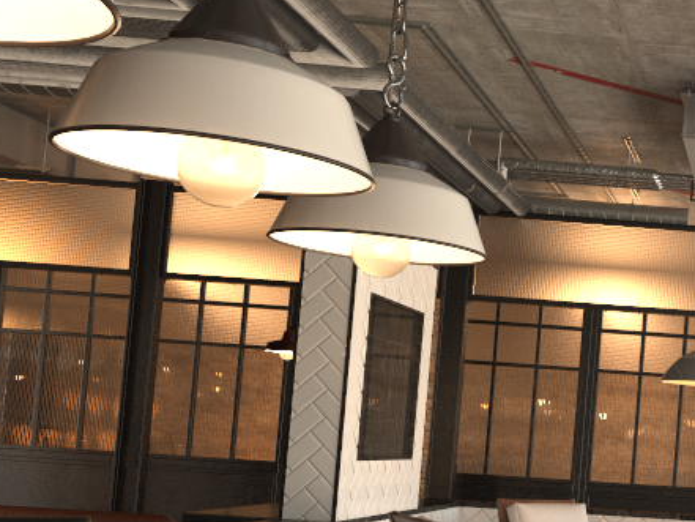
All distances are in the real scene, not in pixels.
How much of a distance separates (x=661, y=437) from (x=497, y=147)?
2468 millimetres

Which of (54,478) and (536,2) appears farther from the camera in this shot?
(54,478)

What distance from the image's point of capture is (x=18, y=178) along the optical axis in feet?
32.9

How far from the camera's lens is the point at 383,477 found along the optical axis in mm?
6661

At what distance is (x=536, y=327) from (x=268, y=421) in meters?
2.05

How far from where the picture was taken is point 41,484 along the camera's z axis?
35.7 ft

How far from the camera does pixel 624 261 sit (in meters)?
8.82

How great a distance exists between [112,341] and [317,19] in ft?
19.7

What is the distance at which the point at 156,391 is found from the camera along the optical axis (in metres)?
10.7

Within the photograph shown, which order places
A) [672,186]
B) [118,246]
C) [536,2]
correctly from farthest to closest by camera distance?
[118,246] > [672,186] > [536,2]

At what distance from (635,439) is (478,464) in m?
1.17

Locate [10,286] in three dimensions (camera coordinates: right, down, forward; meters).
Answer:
(-2.26, 0.23, 11.16)

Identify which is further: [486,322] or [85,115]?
[486,322]

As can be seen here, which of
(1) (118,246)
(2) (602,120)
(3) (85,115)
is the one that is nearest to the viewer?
(3) (85,115)

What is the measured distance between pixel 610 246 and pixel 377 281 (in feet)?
9.42

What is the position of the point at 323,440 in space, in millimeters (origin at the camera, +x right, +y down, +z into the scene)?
(-101, 772, 6071)

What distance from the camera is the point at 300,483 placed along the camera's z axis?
6074mm

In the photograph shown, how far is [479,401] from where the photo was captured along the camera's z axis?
32.9ft

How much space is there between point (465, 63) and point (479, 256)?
4.68 metres

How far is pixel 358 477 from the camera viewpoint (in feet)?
20.6

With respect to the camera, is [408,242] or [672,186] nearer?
[408,242]

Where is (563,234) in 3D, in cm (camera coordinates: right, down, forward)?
(135, -21, 897)

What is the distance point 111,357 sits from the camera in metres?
10.9
